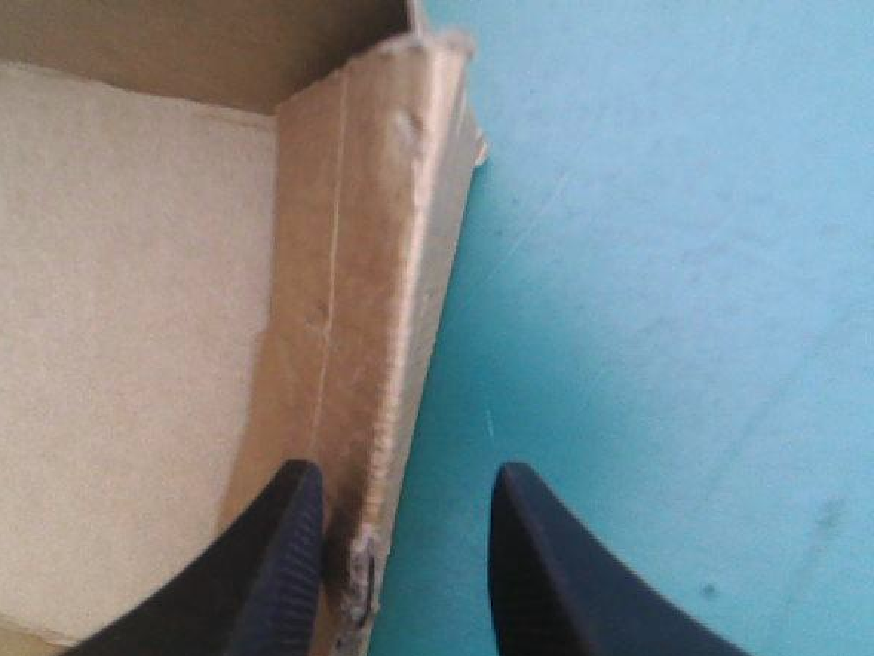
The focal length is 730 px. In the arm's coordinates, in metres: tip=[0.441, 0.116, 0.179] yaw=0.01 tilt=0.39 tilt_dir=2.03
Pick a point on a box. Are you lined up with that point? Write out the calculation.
Box: at (193, 204)
Going straight down, the gripper lands at: (458, 427)
Offset right in the picture ≈ -0.081 m
Offset up in the picture ≈ 0.065 m
Picture right, in the arm's axes = (cos(yaw), sin(yaw)) = (cos(0.01), sin(0.01)) = (1.000, 0.010)
Picture up, in the arm's axes = (-sin(yaw), cos(yaw)) = (-0.010, 1.000)
Move = offset right × picture right + offset up × picture up = -0.081 × (1.000, 0.010) + 0.065 × (-0.010, 1.000) = (-0.082, 0.064) m
Target = tip + move = (0.441, 0.116) + (-0.082, 0.064) = (0.359, 0.180) m
Length of the move = √((-0.082)² + 0.064²) = 0.104 m
Lined up (within 0.02 m)? 0.104 ≥ 0.02, so no
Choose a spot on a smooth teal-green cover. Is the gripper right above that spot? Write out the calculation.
Smooth teal-green cover: at (658, 333)
Going straight down, the gripper lands at: (458, 427)
Offset right in the picture ≈ 0.055 m
Offset up in the picture ≈ 0.028 m
Picture right, in the arm's axes = (cos(yaw), sin(yaw)) = (cos(0.01), sin(0.01)) = (1.000, 0.010)
Picture up, in the arm's axes = (-sin(yaw), cos(yaw)) = (-0.010, 1.000)
Move = offset right × picture right + offset up × picture up = 0.055 × (1.000, 0.010) + 0.028 × (-0.010, 1.000) = (0.055, 0.029) m
Target = tip + move = (0.441, 0.116) + (0.055, 0.029) = (0.496, 0.145) m
Length of the move = √(0.055² + 0.029²) = 0.062 m
Lined up (within 0.02 m)? 0.062 ≥ 0.02, so no
